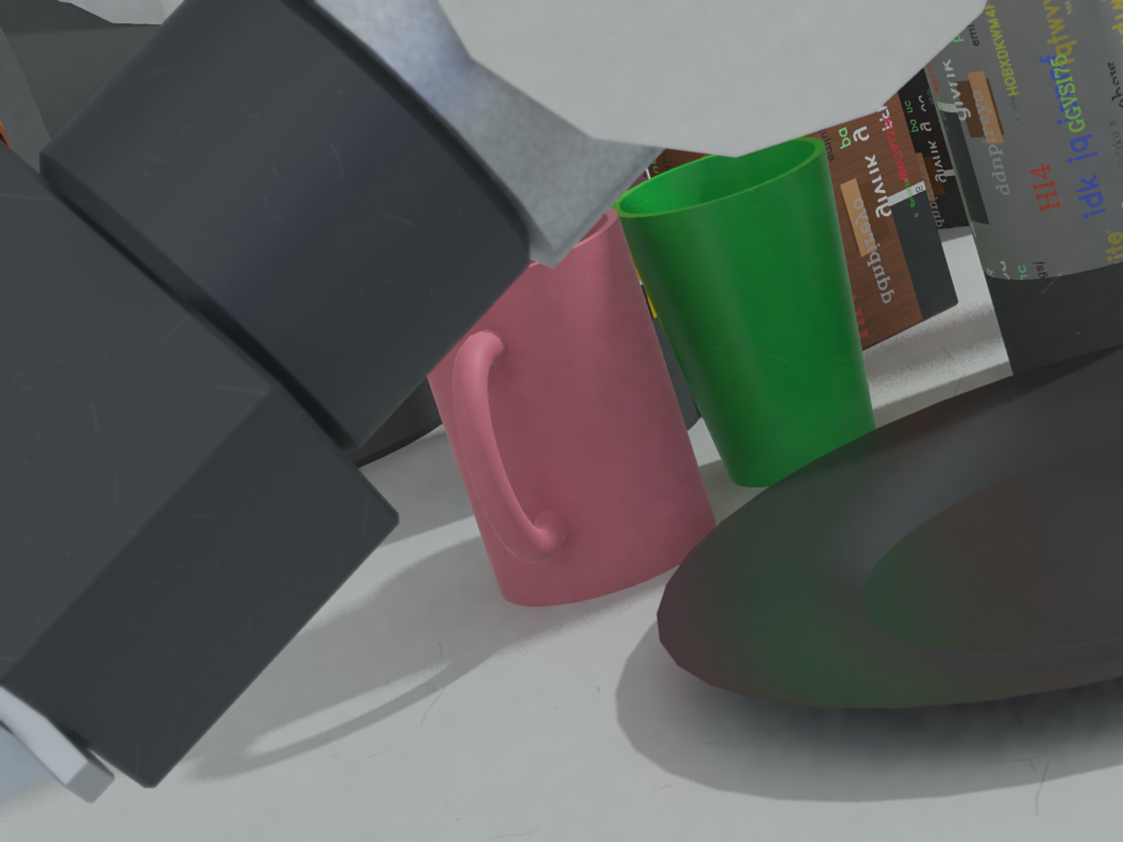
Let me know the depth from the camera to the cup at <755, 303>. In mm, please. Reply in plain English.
958 mm.
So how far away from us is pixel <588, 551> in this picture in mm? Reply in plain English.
I'd say 931 mm.
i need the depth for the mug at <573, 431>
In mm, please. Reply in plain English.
Somewhere near 921 mm.
